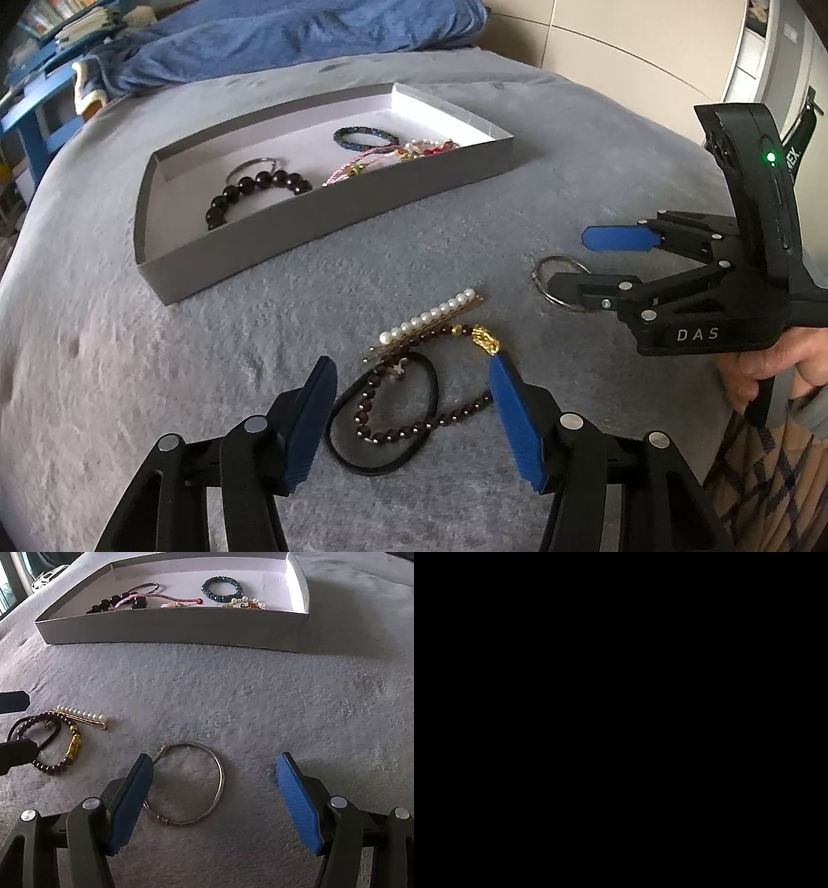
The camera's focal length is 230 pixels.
Guess how far the grey tray located at [178, 632] is from the lens.
A. 0.110 m
B. 0.178 m
Answer: B
Of the pearl hair clip located at [84, 714] and the surface at [360, 736], which one is farther from the camera?
A. the surface at [360, 736]
B. the pearl hair clip located at [84, 714]
Answer: B
Distance of the grey tray located at [178, 632] relative to the surface at [114, 769]?
A. 0.117 m
B. 0.255 m
C. 0.054 m
Answer: A
How far is the surface at [114, 769] from me, looking through this camera?
A. 0.127 m
B. 0.066 m
Answer: A
What's the depth of the surface at [338, 682] in this frame?
A. 0.076 m
B. 0.147 m
Answer: B
What distance is the surface at [316, 696] from the camera at?
A. 0.143 m
B. 0.246 m
Answer: A
